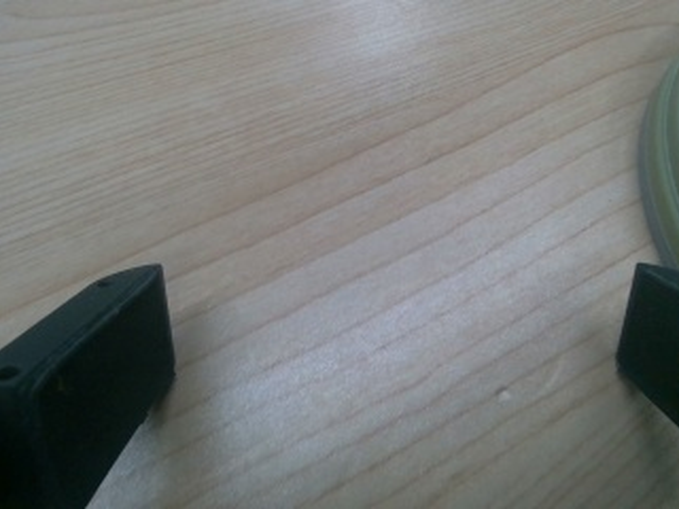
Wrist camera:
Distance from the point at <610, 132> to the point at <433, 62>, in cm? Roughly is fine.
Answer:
Around 5 centimetres, point to point.
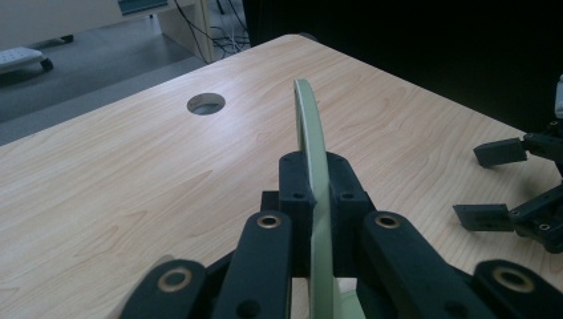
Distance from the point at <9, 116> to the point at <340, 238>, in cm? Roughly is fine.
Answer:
Around 170 centimetres, point to point.
